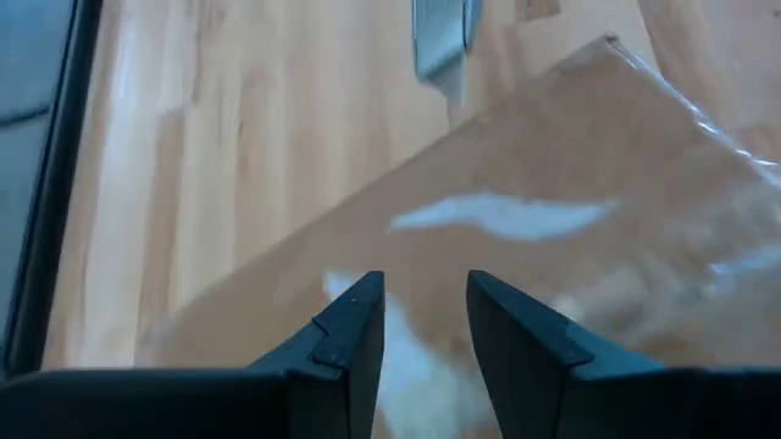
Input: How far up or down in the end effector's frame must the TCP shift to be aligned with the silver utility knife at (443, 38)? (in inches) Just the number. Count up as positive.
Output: 3.4
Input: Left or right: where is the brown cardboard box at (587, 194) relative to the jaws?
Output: right
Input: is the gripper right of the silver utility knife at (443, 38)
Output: no
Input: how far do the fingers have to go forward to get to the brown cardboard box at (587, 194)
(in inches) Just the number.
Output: 5.2
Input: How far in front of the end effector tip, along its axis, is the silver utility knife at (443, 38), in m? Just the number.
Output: 0.231
